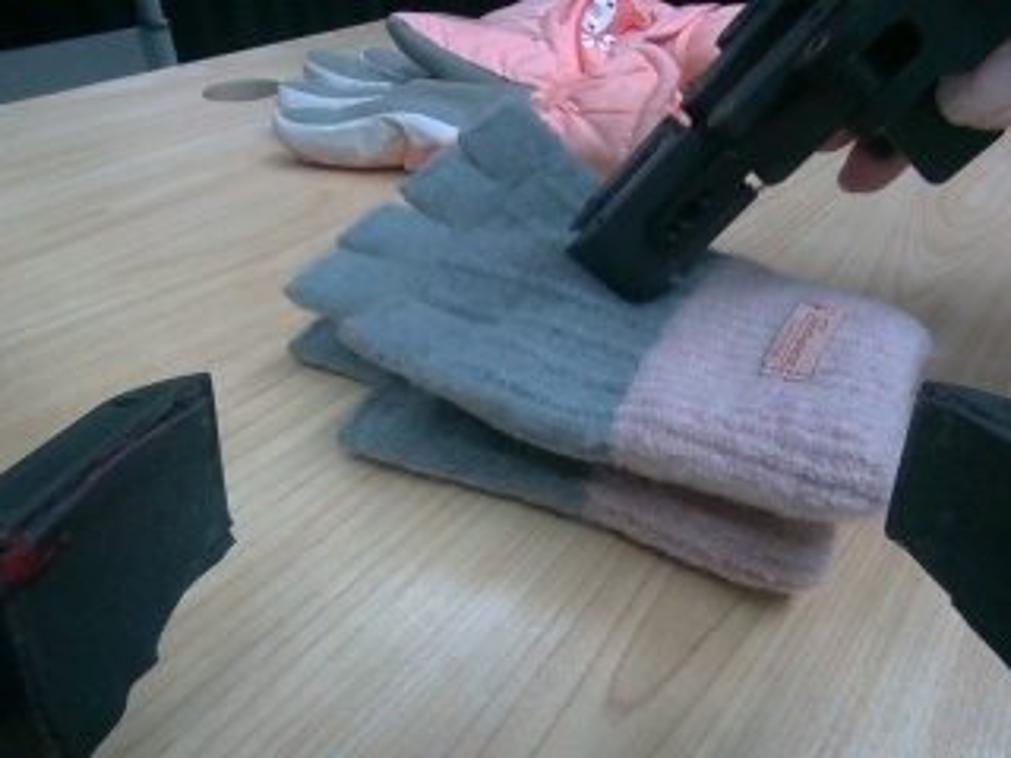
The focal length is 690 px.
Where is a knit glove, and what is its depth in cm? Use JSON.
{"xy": [759, 547], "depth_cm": 14.2}
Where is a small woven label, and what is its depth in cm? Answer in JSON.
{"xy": [816, 320], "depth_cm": 15.1}
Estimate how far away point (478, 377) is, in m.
0.16
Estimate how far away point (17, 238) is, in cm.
27.4
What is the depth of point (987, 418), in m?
0.08
